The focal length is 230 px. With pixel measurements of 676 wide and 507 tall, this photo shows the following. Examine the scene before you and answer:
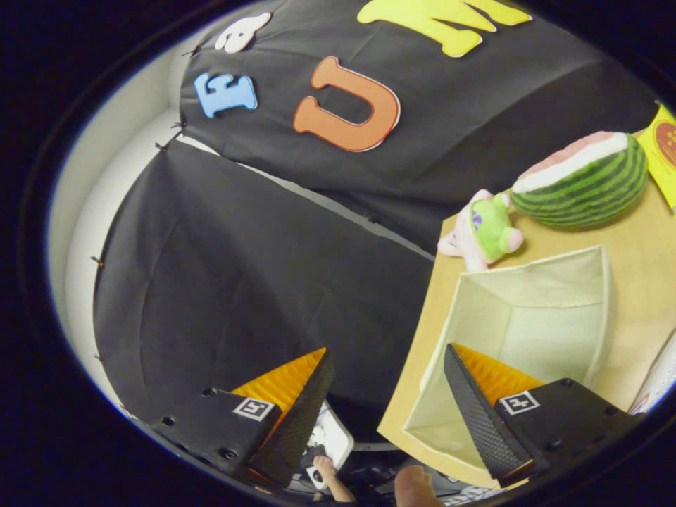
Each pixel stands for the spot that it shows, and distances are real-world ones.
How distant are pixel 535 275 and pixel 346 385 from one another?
31.27 inches

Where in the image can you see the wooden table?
(658, 260)

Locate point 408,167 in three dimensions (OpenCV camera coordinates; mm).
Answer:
(202, -305, 622)

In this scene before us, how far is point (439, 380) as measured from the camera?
0.683 feet

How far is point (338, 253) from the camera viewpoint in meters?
0.87

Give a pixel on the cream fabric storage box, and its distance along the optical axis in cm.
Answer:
(546, 310), 21.9 cm

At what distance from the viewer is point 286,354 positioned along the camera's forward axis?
2.361 ft

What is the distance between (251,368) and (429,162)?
965mm

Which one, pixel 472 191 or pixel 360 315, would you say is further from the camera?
pixel 360 315

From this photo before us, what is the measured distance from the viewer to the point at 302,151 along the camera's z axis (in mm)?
750

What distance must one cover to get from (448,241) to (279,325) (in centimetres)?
62.8

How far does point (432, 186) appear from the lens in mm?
642

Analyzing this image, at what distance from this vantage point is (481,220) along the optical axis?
370 millimetres

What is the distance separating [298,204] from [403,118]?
0.55m

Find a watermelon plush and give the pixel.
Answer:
(581,183)

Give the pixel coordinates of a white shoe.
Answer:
(672, 362)

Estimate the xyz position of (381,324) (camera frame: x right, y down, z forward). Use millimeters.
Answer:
(160, 319, 831)

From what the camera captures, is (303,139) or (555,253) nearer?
(555,253)

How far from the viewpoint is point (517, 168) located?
0.42 metres

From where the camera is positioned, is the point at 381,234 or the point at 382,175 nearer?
the point at 382,175

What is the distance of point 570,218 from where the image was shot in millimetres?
209
